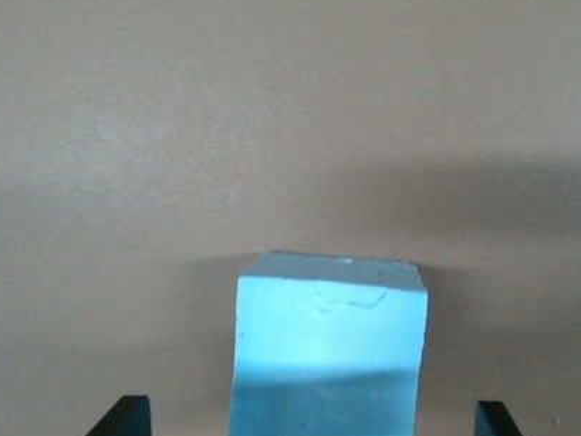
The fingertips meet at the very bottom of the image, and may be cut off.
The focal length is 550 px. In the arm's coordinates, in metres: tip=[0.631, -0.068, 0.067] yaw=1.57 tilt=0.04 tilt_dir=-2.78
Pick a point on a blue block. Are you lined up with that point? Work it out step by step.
Blue block: at (326, 361)
Spot straight below the gripper: (314, 426)
Error right in the picture ≈ 0.004 m
Error up in the picture ≈ 0.021 m
Picture right, in the arm's axes = (cos(yaw), sin(yaw)) = (cos(1.57), sin(1.57)) = (0.001, 1.000)
Picture up, in the arm's axes = (-sin(yaw), cos(yaw)) = (-1.000, 0.001)
Move = error right × picture right + error up × picture up = 0.004 × (0.001, 1.000) + 0.021 × (-1.000, 0.001) = (-0.021, 0.004) m
Goal = tip + move = (0.631, -0.068) + (-0.021, 0.004) = (0.610, -0.064) m
Distance to move = √((-0.021)² + 0.004²) = 0.021 m
Lined up (within 0.02 m)? 0.021 ≥ 0.02, so no
